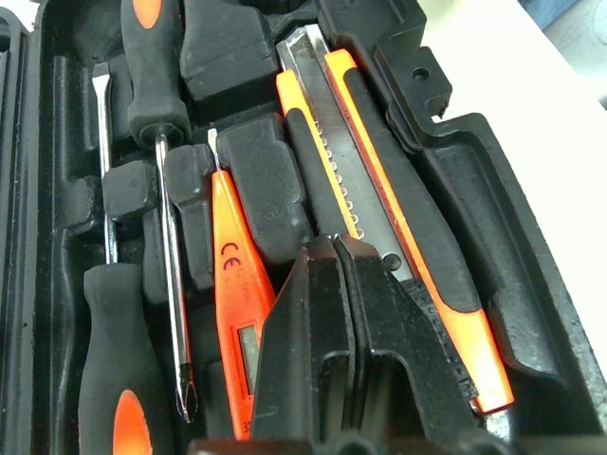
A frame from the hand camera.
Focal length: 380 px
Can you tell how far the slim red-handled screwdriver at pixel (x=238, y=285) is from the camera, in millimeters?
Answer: roughly 107 millimeters
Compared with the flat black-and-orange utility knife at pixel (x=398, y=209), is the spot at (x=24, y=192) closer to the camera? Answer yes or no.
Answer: no
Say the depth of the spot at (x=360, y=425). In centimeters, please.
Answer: roughly 6.3 centimeters
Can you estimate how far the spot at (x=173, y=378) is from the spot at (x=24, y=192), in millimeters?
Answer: roughly 85 millimeters
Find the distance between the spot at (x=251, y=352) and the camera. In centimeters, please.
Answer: roughly 10.0 centimeters
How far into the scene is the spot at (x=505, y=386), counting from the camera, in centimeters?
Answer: roughly 9.0 centimeters
